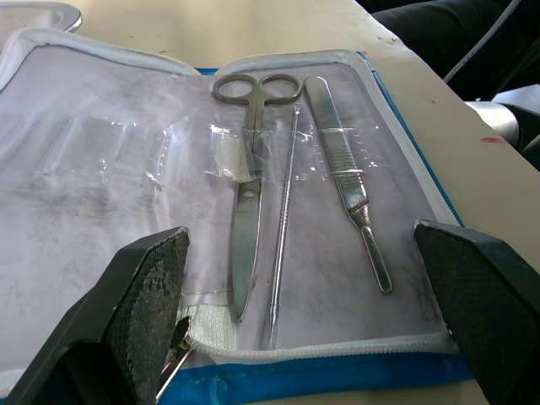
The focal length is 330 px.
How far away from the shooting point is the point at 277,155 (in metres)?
0.12

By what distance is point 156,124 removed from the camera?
13.7cm

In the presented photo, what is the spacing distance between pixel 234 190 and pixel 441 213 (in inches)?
2.66

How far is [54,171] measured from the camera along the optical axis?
0.12 m

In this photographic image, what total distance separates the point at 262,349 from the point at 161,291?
28 mm

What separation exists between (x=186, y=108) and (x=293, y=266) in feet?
0.29

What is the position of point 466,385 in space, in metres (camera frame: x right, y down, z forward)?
(0.046, 0.042, 0.076)

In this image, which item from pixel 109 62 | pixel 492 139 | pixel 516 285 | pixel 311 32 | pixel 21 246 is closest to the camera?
pixel 516 285

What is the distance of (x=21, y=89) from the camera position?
0.502 feet

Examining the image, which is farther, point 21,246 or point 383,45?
point 383,45

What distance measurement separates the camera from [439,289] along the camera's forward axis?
8.5cm

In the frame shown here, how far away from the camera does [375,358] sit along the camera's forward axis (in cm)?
7.9

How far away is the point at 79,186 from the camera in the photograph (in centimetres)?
11.4

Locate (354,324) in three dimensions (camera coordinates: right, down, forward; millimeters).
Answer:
(22, 31, 85)

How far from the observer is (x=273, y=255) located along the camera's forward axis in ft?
0.33

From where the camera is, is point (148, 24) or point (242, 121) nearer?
point (242, 121)

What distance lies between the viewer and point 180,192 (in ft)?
0.38

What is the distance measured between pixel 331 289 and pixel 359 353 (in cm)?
1.8

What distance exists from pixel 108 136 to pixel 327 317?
0.347 feet

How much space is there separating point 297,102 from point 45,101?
11.2 cm

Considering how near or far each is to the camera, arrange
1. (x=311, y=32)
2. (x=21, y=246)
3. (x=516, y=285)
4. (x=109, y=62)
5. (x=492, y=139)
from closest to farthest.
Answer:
(x=516, y=285), (x=21, y=246), (x=492, y=139), (x=109, y=62), (x=311, y=32)

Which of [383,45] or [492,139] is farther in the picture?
[383,45]

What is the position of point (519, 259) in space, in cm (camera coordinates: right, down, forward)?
(5.1, 1.2, 6.7)
